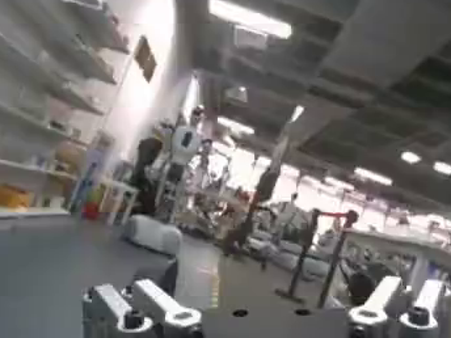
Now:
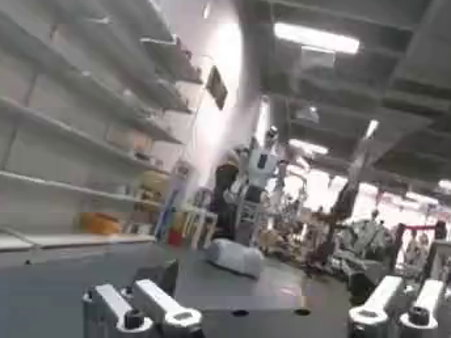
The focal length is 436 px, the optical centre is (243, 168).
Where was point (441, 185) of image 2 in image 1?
[356, 172]
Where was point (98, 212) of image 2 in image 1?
[5, 183]
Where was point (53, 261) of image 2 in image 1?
out of view
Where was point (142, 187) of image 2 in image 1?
[56, 159]
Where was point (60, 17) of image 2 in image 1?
out of view
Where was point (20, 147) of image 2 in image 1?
out of view
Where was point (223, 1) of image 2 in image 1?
out of view
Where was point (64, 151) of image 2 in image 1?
out of view
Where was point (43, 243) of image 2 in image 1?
out of view
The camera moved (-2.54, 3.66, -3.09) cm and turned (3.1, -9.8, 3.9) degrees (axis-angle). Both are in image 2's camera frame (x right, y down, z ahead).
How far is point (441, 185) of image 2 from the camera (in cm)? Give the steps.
Same point in image 1: (356, 172)
Lens distortion: small
Without the rotation = (356, 172) rotated by (-3.1, 9.8, -3.9) degrees = (441, 186)
Parallax in y = 186 − 185 = 1 px, too small to triangulate
Depth by eye ≈ 784.4 cm
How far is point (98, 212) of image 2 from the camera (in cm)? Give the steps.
Same point in image 1: (5, 183)
Lens distortion: small
Without the rotation = (5, 183) rotated by (-3.1, 9.8, -3.9) degrees = (96, 217)
Parallax in y = 217 − 212 = 5 px, too small to triangulate
Depth by eye ≈ 343.0 cm
